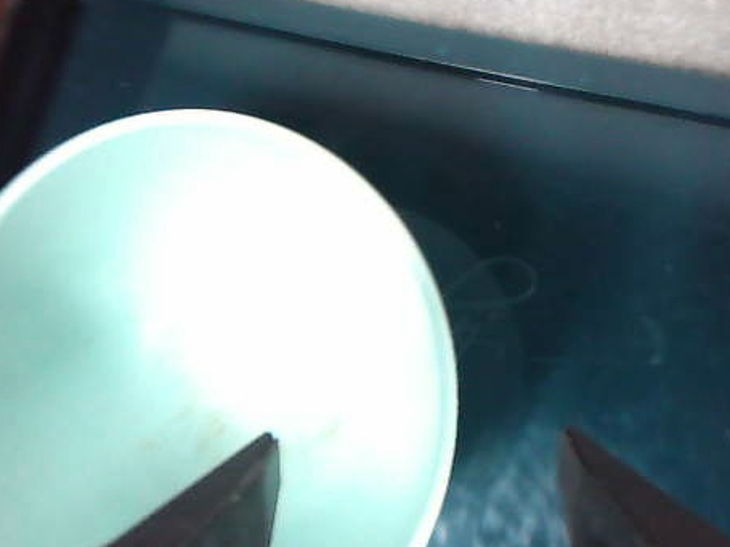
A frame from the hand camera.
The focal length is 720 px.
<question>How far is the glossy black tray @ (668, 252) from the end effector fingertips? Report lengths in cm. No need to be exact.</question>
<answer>Measured at the fingertips, my distance to the glossy black tray @ (668, 252) is 9 cm.</answer>
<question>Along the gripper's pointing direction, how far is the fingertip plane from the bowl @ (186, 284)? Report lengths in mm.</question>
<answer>The remaining forward travel before the fingers are even with the bowl @ (186, 284) is 83 mm.</answer>
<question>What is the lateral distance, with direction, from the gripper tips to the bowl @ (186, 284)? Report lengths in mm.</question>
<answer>The left/right displacement of the bowl @ (186, 284) relative to the tool tip is 64 mm to the left.</answer>
